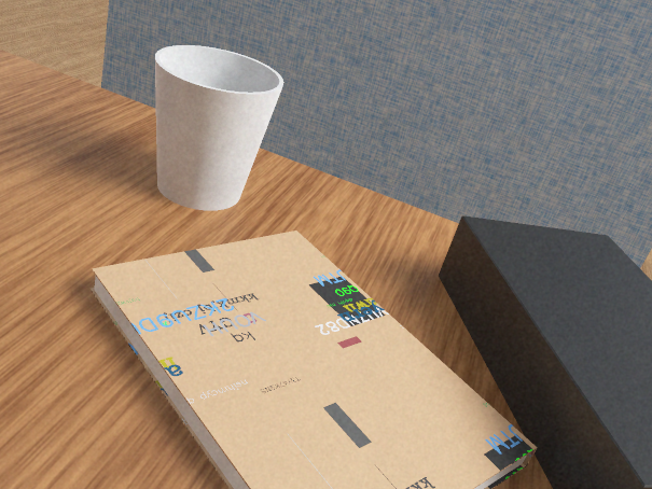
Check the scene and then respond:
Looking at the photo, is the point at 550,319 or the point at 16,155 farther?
the point at 16,155

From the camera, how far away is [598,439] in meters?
0.320

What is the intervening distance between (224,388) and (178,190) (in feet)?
0.655

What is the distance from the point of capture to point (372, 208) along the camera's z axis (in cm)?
57.0

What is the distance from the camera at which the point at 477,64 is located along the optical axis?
85.8cm

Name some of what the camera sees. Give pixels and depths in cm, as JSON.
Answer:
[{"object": "cup", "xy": [209, 123], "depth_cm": 45.2}, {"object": "book", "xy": [308, 393], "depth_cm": 34.4}]

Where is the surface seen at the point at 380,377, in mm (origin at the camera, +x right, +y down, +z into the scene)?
(30, 72, 367)

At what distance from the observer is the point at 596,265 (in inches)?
18.10

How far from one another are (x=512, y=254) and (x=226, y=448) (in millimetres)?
232

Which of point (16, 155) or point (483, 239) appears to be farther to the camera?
point (16, 155)

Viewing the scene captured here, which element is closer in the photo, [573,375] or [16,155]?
[573,375]

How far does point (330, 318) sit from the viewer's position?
0.401 meters

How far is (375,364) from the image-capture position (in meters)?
0.375

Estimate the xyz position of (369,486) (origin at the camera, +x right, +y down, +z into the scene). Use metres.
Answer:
(0.019, 0.107, 0.304)

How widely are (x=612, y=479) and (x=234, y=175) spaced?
309mm

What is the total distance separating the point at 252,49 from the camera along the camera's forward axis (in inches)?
37.24

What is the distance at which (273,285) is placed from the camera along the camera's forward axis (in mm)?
414

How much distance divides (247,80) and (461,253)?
208 millimetres
